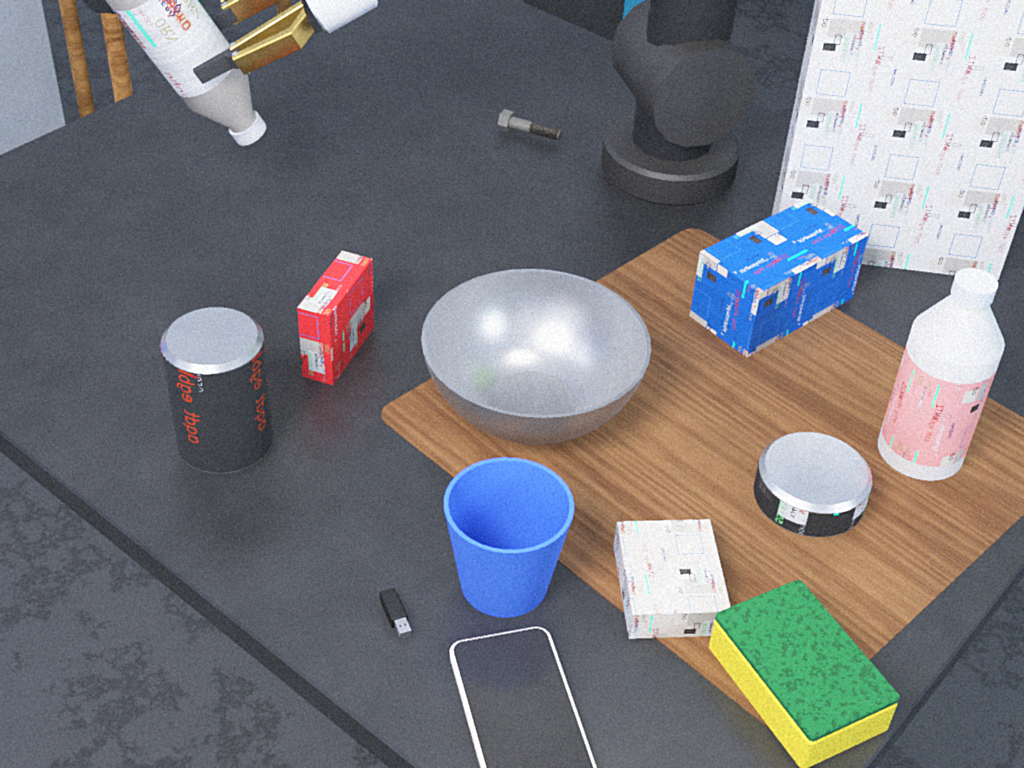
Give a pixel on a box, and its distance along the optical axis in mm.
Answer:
(336,317), 1125 mm

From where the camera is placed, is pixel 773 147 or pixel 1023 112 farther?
pixel 773 147

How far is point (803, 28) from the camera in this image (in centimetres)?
299.7

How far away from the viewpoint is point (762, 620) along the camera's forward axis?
0.948 meters

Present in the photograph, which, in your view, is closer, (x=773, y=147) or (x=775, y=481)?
(x=775, y=481)

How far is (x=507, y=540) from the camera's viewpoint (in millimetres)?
1025

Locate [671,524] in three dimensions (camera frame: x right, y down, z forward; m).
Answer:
(0.115, 0.102, 1.022)

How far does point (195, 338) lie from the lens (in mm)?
1028

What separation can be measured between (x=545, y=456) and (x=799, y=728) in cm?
31.1

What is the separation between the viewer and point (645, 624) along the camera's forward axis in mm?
968

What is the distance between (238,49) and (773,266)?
47.6cm

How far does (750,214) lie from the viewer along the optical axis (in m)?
1.368

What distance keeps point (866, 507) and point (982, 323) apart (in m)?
0.166

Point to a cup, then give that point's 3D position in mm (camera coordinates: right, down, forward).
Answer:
(507,521), at (-3, 99, 1015)

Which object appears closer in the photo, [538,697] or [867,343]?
[538,697]

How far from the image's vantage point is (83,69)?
246.9cm

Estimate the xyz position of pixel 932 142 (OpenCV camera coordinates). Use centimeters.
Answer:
(36.4, -20.9, 122.1)

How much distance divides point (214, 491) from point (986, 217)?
716mm

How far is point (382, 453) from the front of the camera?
110.4cm
